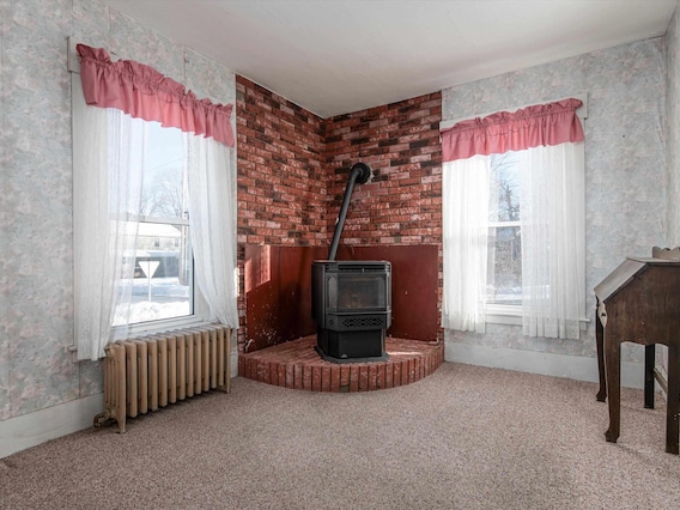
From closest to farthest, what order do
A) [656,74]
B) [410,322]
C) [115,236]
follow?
[115,236] → [656,74] → [410,322]

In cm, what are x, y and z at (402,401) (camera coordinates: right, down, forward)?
(47, 109, 308)

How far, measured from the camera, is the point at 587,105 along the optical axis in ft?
11.7

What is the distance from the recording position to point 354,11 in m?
2.87

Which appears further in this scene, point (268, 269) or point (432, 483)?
point (268, 269)

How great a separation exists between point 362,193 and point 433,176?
85 cm

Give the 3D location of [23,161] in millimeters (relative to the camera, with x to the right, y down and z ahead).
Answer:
(-1831, -543, 2338)

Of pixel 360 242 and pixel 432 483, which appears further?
pixel 360 242

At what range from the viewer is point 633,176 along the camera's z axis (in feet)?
11.1

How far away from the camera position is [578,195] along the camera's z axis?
3.53 m

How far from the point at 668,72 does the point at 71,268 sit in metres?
4.46

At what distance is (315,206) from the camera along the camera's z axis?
4.89 m

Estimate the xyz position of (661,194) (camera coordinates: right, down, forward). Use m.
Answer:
(2.53, -0.48, 3.31)

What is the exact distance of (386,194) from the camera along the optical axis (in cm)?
459

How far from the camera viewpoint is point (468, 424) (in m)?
2.66

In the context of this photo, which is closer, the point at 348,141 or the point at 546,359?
the point at 546,359

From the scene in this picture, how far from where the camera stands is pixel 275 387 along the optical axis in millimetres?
3416

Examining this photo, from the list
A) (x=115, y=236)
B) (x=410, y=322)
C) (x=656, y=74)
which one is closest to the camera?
(x=115, y=236)

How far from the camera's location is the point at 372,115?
4698 millimetres

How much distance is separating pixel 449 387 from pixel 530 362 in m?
0.95

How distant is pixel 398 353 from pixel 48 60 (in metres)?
3.38

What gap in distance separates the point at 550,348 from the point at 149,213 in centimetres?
358

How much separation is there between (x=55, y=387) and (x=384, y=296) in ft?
8.05
